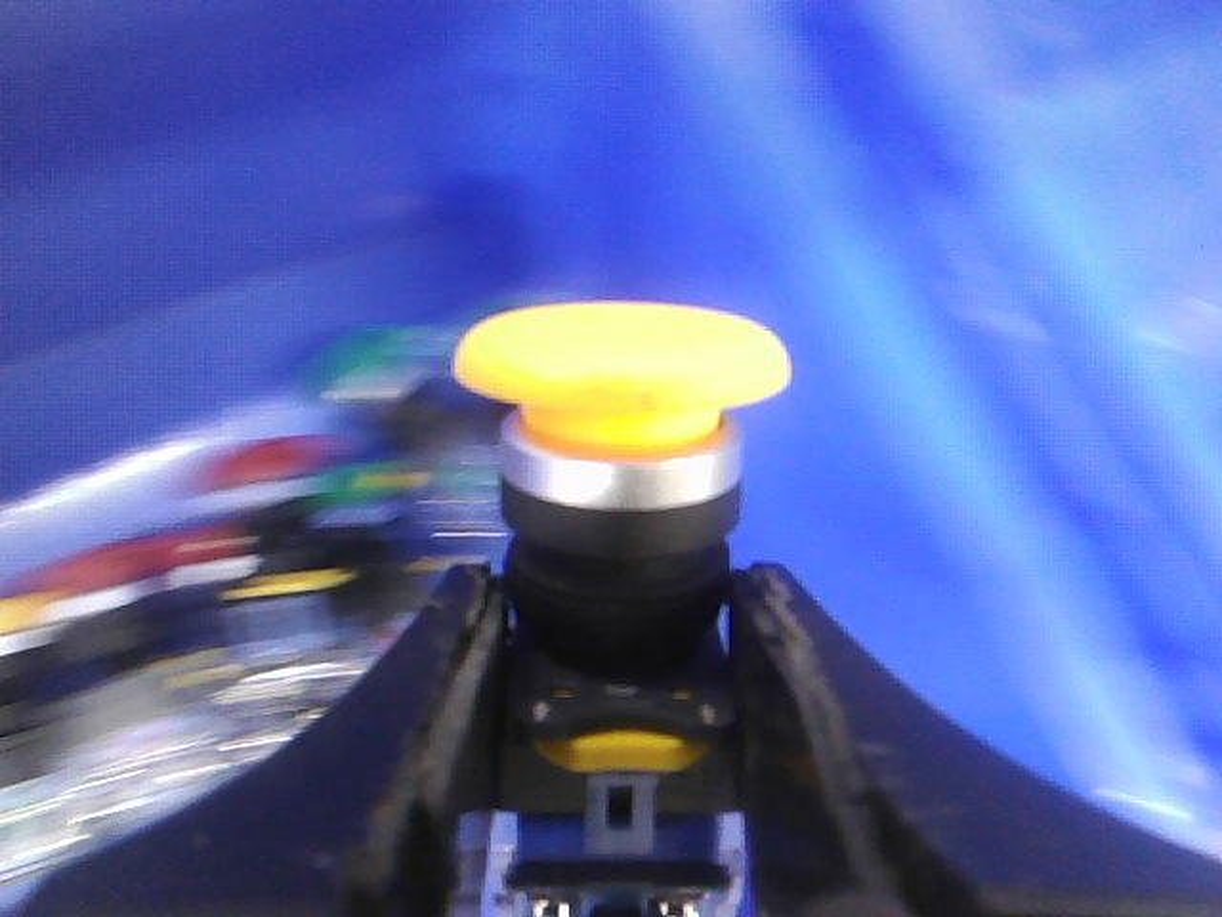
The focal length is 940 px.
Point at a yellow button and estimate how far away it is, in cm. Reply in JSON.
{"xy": [608, 377], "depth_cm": 9.9}
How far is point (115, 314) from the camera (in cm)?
30.5
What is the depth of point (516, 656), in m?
0.113
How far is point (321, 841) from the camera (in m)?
0.062
